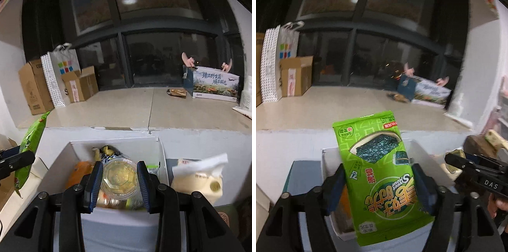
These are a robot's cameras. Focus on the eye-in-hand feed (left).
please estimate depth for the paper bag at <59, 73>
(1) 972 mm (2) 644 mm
2
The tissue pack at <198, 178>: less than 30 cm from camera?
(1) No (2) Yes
2
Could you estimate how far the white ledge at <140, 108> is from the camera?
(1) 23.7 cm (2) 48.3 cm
2
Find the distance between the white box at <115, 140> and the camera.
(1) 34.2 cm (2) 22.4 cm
1
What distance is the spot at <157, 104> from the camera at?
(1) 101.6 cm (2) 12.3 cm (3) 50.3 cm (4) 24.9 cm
3
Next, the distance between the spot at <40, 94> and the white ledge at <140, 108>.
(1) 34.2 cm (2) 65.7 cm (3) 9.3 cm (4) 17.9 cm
2
